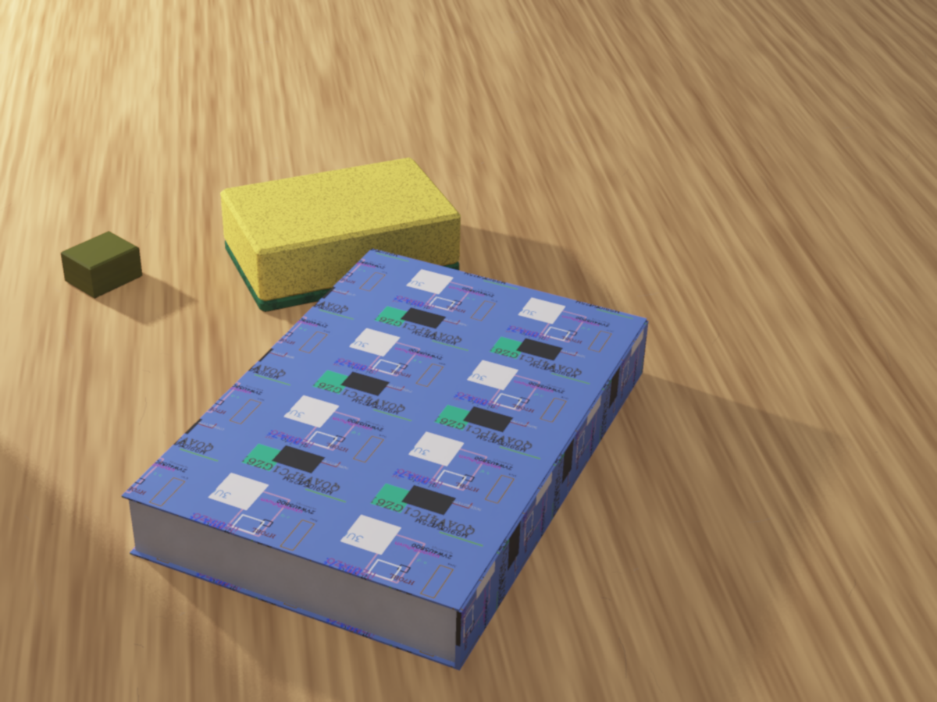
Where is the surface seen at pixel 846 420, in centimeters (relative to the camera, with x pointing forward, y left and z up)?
(67.2, -17.5, -3.2)

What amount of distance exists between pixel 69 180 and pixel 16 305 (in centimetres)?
13.5

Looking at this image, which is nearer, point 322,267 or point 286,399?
point 286,399

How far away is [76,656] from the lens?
0.538 metres

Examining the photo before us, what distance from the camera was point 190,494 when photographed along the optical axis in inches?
22.40

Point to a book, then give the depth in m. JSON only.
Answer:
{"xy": [394, 453], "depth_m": 0.593}

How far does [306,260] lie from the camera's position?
0.727 metres

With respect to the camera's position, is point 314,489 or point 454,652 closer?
point 454,652

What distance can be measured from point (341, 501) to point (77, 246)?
0.260 m

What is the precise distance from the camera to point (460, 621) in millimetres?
523

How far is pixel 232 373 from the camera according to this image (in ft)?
2.264

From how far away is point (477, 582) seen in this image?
0.533m

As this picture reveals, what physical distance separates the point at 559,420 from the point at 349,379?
9.5cm

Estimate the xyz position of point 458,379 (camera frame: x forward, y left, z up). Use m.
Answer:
(0.637, 0.004, -0.013)

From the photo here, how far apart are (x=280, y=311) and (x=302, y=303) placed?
12mm

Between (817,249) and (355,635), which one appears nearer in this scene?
(355,635)

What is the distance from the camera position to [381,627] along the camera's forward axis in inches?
21.51

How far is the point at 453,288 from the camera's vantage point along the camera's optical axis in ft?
2.294
